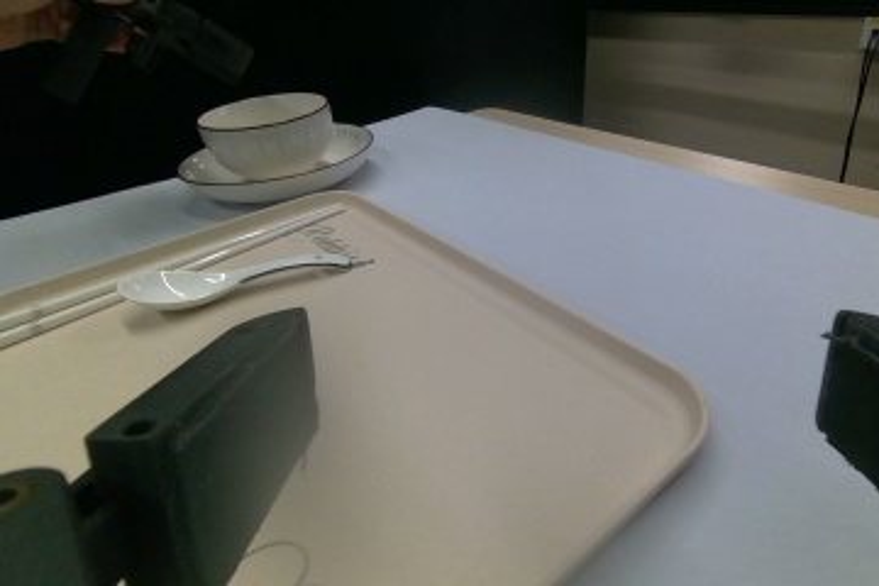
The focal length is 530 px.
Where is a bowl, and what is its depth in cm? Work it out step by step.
Position in the image: (267, 133)
Edges: (209, 147), (334, 126)
Size in pixels = sqrt((334 - 209)^2 + (147 - 126)^2) = 127 px
Actual size: about 10.5 cm
Distance from the camera = focal length * actual size / size in pixels = 530 * 10.5 / 127 = 43.8 cm
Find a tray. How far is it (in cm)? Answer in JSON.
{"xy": [511, 428], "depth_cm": 23.1}
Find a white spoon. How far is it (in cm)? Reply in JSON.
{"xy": [162, 289], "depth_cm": 32.8}
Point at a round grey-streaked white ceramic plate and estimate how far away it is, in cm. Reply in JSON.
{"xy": [211, 177], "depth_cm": 49.0}
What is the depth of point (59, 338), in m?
0.319
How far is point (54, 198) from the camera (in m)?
0.771
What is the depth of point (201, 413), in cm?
6.1
